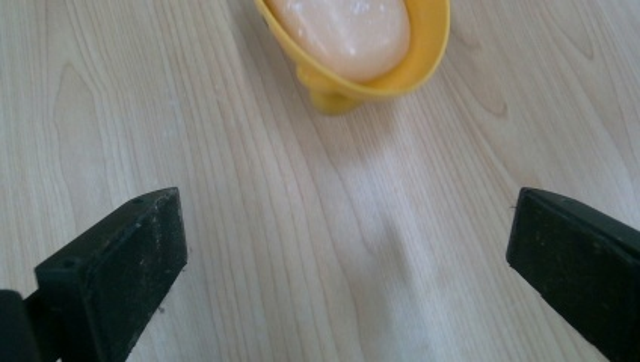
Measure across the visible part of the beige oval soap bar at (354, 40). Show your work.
Physical size ≈ 4.8 cm
Edge pixels: (296, 40), (408, 40)
Size in the image = 408 - 296 = 112 px
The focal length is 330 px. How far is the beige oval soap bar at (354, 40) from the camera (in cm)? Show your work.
Depth = focal length × physical size / size in the image = 330 × 4.8 / 112 = 14.1 cm
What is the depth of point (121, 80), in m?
0.18
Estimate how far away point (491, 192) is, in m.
0.17
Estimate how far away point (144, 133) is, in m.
0.17
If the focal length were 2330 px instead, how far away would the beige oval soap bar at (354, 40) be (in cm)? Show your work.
Depth = focal length × physical size / size in the image = 2330 × 4.8 / 112 = 99.9 cm
